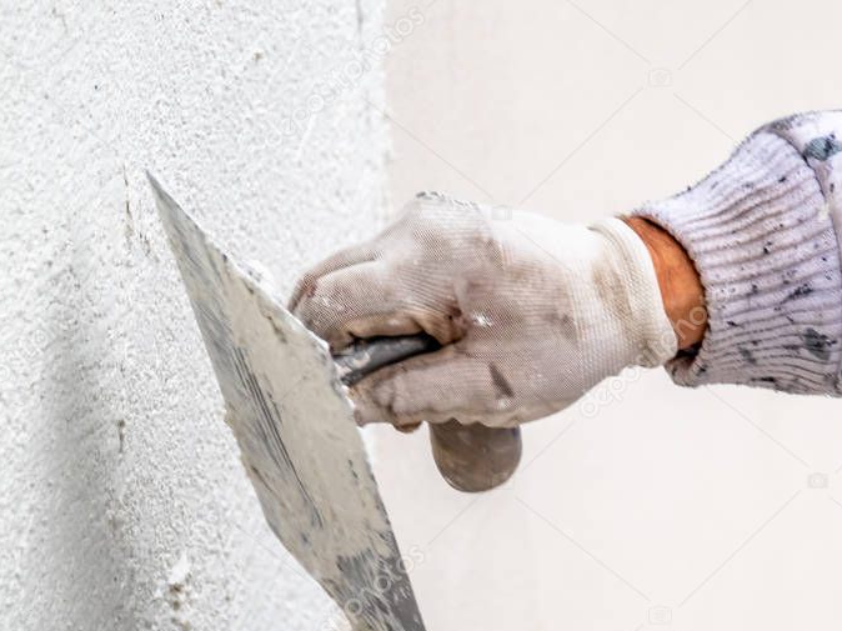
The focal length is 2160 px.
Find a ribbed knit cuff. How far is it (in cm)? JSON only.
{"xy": [762, 271], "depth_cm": 81.6}
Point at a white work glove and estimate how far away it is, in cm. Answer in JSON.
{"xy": [491, 313], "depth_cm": 78.4}
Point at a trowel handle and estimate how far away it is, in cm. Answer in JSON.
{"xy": [450, 437], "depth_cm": 83.0}
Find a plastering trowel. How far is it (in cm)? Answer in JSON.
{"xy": [322, 442], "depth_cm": 71.2}
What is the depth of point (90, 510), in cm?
77.1
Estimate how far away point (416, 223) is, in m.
0.785
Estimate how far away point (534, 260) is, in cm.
78.5
